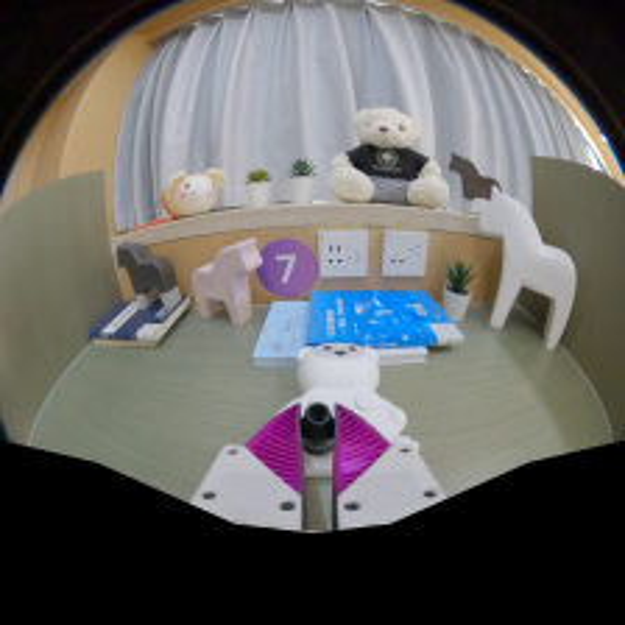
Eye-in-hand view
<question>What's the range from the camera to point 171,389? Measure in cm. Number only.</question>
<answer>28.1</answer>
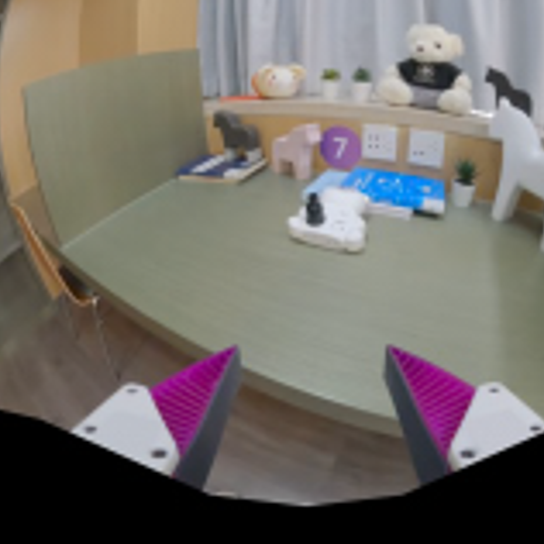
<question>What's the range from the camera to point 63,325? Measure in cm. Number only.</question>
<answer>132.4</answer>
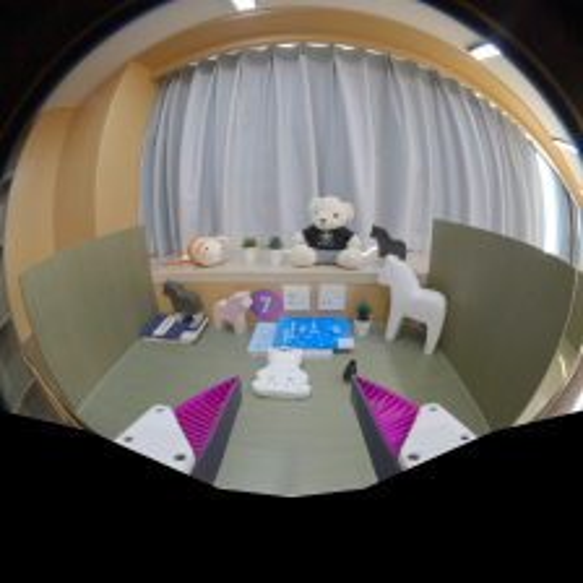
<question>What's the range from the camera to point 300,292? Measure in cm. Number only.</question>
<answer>74.8</answer>
